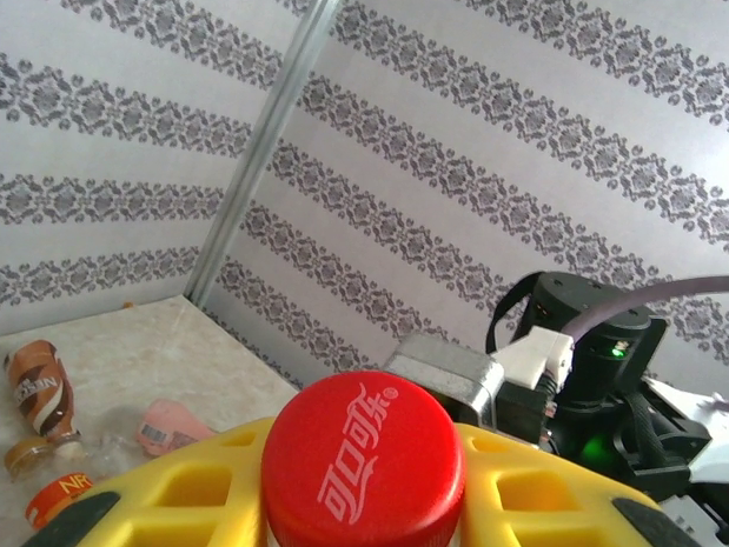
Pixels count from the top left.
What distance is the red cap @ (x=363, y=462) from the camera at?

Approx. 67 millimeters

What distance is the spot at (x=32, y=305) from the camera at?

Approx. 669 millimeters

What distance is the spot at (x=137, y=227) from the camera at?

Approx. 763 millimeters

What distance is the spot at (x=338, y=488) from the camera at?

Approx. 64 millimeters

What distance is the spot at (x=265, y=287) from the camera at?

Approx. 943 millimeters

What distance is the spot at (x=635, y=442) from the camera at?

Approx. 255 millimeters

